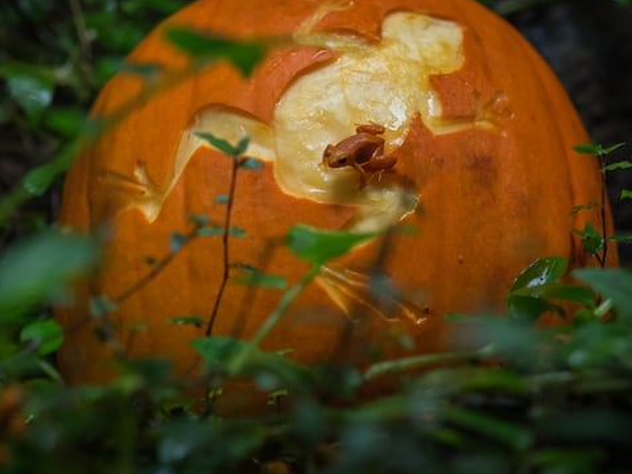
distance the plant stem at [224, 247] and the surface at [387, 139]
roughly 12.7 centimeters

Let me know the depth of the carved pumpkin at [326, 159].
roughly 61.2 centimeters

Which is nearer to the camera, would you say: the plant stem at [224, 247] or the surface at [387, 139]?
the plant stem at [224, 247]

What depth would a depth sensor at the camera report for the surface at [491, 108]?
roughly 65.2 centimeters

